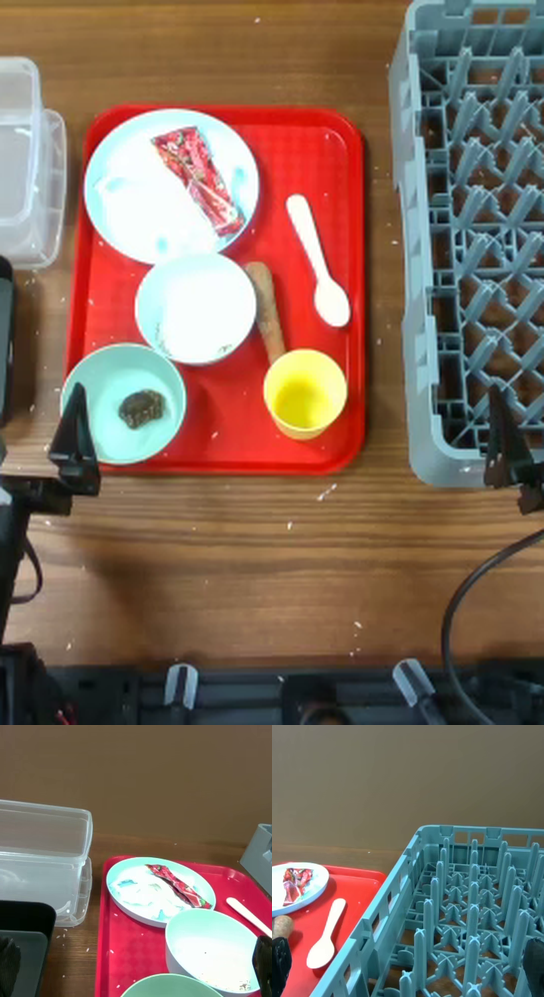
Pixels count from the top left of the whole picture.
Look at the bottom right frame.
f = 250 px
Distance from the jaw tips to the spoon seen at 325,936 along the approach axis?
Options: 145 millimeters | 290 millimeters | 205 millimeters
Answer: 205 millimeters
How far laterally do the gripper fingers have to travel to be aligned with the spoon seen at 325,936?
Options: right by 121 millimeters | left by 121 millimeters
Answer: left by 121 millimeters
